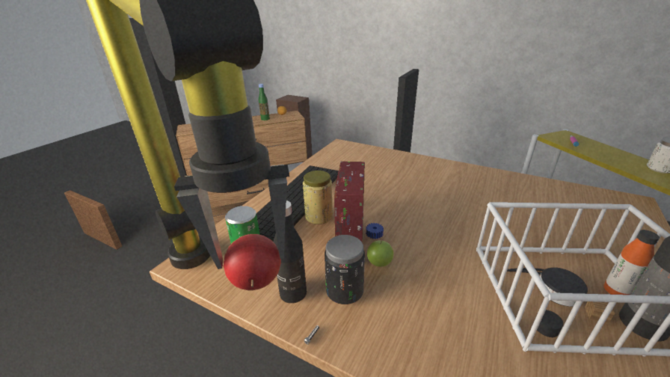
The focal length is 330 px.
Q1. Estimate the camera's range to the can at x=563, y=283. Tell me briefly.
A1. 69.0cm from the camera.

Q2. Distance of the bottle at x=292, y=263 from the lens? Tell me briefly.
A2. Depth: 64.8cm.

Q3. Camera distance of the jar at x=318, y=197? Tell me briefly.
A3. Maybe 89.1cm.

